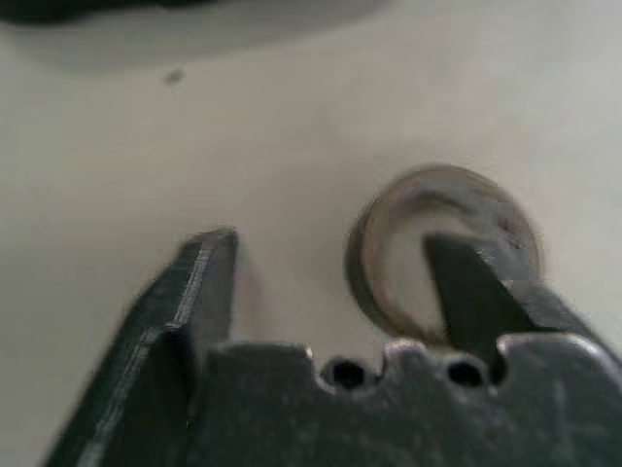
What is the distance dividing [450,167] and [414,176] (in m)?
0.015

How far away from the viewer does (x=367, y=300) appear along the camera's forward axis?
0.115 meters

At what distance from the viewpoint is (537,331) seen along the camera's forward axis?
0.062 m

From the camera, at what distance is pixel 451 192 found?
0.121 metres

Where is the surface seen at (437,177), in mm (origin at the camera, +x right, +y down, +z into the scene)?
(42, -16, 122)

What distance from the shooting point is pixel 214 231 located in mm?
110

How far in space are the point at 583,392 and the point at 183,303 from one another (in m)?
0.064

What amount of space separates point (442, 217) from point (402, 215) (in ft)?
0.041

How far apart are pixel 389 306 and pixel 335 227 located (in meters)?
0.031

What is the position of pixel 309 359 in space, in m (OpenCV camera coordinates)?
(0.001, 0.020, 0.060)

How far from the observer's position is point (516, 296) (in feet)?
0.218

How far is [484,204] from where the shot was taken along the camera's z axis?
122 millimetres

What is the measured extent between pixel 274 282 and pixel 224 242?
0.025 metres

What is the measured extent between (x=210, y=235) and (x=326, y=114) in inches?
2.58

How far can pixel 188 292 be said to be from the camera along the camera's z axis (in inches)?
2.71

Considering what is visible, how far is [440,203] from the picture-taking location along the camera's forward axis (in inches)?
4.84

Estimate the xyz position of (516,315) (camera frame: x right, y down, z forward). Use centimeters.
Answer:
(3.6, 1.5, 6.5)

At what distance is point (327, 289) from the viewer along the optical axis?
11.6 centimetres
